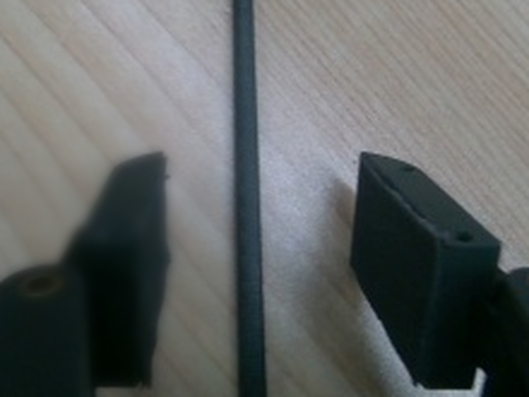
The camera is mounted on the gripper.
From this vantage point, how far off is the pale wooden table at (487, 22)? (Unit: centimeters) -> The pale wooden table at (487, 22) sits about 12.8 cm away.
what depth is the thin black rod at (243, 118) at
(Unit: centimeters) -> Roughly 11.7 cm.
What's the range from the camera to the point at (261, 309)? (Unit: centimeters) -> About 10.9 cm from the camera.
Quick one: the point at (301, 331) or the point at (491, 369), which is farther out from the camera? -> The point at (301, 331), I'd say.
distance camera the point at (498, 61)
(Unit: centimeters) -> 12.6 cm from the camera.
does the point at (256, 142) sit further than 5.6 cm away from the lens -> yes
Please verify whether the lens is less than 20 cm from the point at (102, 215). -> yes
